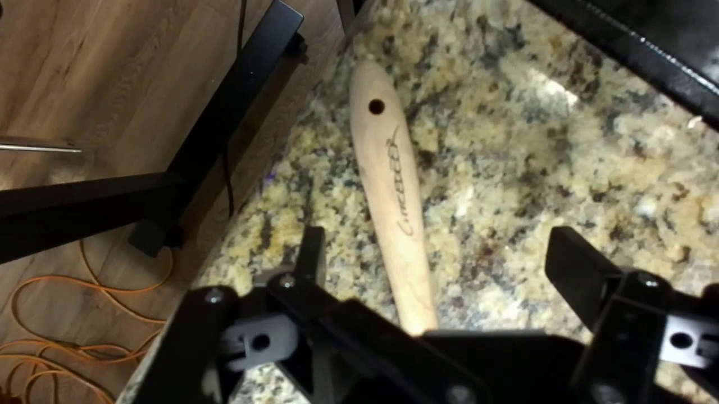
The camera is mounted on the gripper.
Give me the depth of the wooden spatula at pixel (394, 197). 16.3 centimetres.
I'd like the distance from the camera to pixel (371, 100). 16.1 centimetres.
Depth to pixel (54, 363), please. 110.0 centimetres.
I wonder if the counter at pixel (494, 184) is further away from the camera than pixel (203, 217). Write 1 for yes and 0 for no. 0
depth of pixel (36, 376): 110.3 centimetres.
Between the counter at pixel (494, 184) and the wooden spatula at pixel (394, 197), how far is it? 4.6 centimetres.
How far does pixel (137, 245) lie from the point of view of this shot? 100.0 centimetres.
